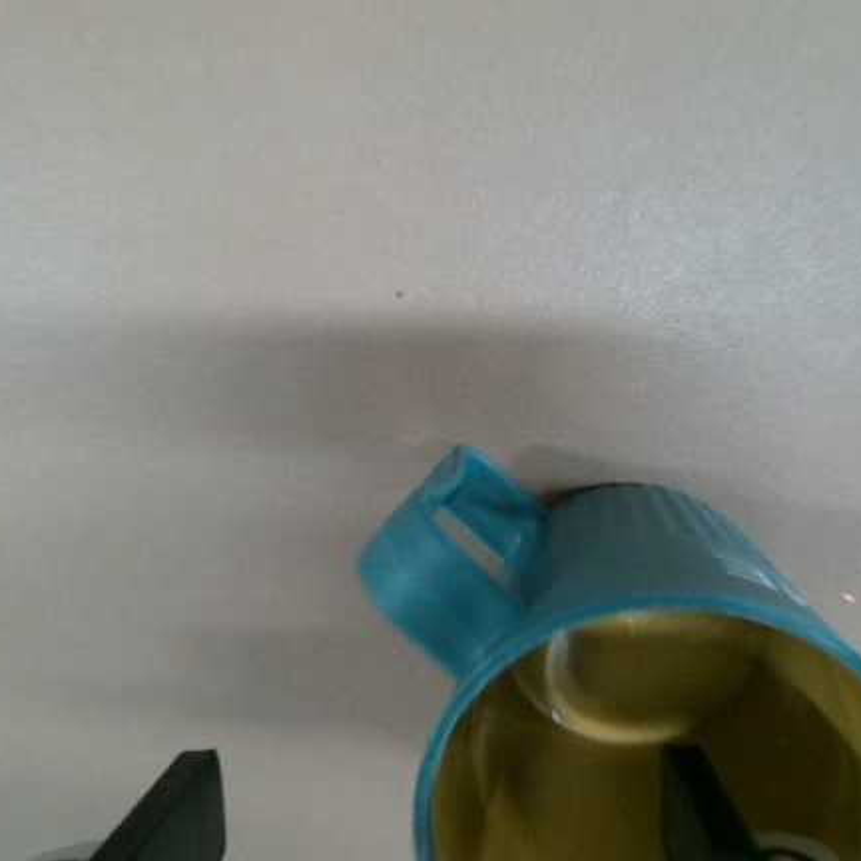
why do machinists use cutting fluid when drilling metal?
It cools and lubricates the cut, so the bit lasts longer and the finish is better.
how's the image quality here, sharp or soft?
It's a bit soft and grainy, with dim, uneven lighting.
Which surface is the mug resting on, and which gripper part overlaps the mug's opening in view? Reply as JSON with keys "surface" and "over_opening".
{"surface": "pale grey tabletop", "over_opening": "right dark gripper finger"}
Based on this wrist cam shot, is the cup at (648, 698) left of where the TCP is now? Answer yes or no.
no
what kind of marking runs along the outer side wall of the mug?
Vertical ridges or grooves
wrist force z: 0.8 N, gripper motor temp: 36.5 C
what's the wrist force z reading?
0.8 N
